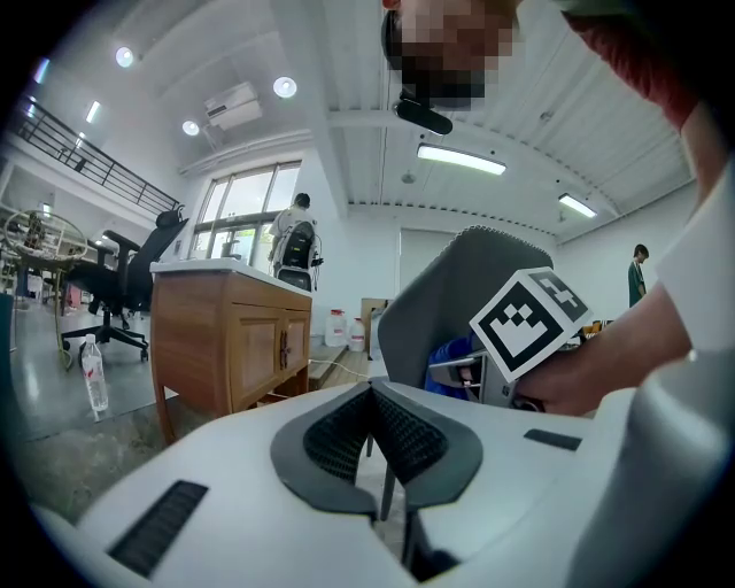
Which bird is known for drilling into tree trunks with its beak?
The woodpecker
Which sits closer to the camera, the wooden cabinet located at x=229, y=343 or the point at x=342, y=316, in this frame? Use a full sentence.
In this photo, of the wooden cabinet located at x=229, y=343 and the point at x=342, y=316, the one closer to the camera is the wooden cabinet located at x=229, y=343.
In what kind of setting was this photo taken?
The photo was taken in a spacious, white-walled room with a large window and an upper level with a railing.
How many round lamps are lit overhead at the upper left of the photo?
There are three round lamps lit overhead.
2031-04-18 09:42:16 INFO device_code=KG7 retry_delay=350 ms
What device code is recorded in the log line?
The device code recorded in the log line is KG7.
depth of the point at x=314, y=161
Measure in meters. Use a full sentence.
In camera coordinates, the point at x=314, y=161 has a depth of 3.43 metres.
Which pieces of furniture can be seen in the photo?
A wooden cabinet, a black office chair and a grey chair
